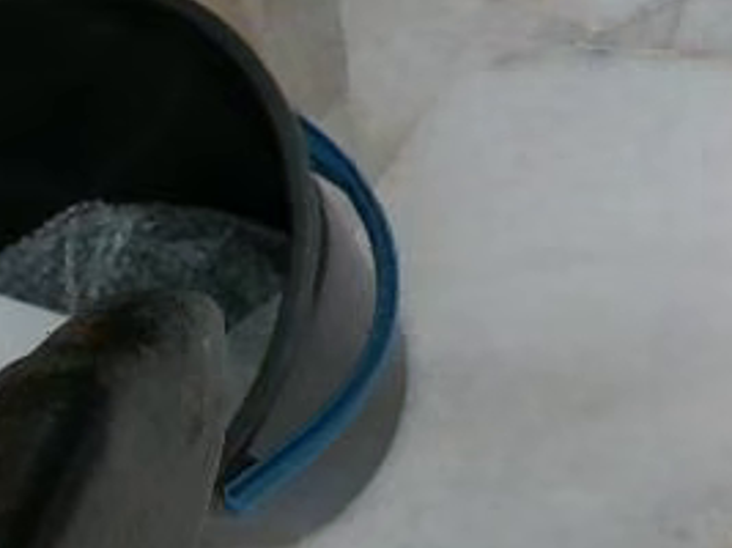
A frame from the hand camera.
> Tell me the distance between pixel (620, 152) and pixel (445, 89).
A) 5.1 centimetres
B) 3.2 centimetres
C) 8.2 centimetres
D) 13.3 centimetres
D)
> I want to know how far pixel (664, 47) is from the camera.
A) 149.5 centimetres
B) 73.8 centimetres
B)
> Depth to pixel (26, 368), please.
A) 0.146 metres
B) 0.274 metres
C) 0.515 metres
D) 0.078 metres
D)
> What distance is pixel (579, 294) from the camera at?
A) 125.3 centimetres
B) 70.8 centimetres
B)
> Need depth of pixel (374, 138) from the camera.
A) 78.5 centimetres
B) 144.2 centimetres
A)
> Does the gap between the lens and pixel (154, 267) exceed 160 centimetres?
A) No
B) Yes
A)
